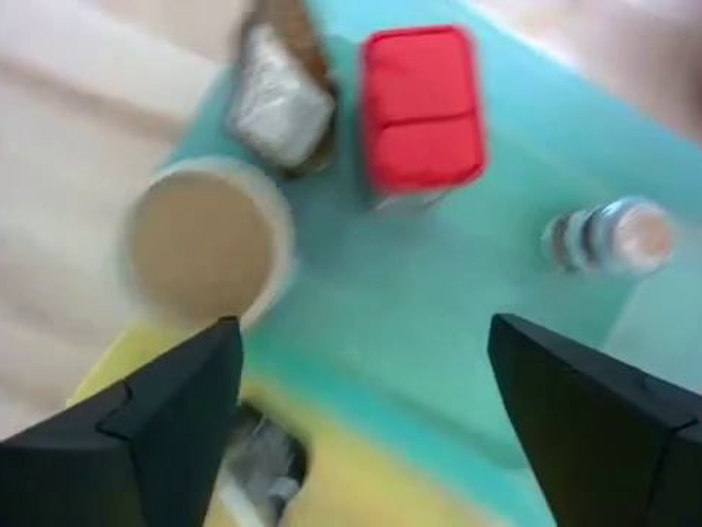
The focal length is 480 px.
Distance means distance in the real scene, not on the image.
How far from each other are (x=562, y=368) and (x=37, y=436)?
0.254 ft

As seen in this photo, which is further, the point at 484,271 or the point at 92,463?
the point at 484,271

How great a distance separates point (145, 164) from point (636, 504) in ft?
0.87

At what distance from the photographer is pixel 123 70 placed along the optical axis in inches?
10.38

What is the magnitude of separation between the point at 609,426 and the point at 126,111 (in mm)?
276

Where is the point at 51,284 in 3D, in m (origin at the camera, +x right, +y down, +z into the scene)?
(-0.168, 0.012, 0.259)

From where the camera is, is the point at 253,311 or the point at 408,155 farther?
the point at 408,155

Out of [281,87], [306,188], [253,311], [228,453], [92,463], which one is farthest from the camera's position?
[306,188]

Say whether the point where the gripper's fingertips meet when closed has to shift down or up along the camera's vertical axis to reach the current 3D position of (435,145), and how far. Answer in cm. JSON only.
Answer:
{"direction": "up", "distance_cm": 6.4}

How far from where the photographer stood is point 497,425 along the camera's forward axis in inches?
10.72

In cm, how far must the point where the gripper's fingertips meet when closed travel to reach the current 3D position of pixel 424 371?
17.0

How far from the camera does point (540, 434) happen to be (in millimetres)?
89

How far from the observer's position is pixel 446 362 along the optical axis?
10.68 inches

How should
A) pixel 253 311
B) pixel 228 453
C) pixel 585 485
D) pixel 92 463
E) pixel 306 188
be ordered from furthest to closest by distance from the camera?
pixel 306 188
pixel 228 453
pixel 253 311
pixel 585 485
pixel 92 463

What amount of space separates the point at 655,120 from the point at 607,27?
6.1 centimetres

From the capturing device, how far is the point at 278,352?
266mm

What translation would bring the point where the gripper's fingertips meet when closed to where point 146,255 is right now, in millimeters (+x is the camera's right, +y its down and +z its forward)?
(-73, -21, 43)

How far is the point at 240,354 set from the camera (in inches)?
3.99

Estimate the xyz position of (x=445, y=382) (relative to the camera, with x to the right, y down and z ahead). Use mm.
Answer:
(53, 67, 271)

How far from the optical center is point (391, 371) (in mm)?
269

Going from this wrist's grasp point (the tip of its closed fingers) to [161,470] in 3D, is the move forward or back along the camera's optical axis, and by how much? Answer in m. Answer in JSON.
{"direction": "back", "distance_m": 0.045}

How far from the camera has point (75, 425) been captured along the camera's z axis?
0.06 meters

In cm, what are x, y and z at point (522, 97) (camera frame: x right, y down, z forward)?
(9.9, -9.6, 27.7)

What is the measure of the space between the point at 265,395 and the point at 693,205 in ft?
0.88

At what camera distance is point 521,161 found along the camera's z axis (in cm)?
27.6

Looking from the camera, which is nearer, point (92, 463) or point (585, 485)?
point (92, 463)
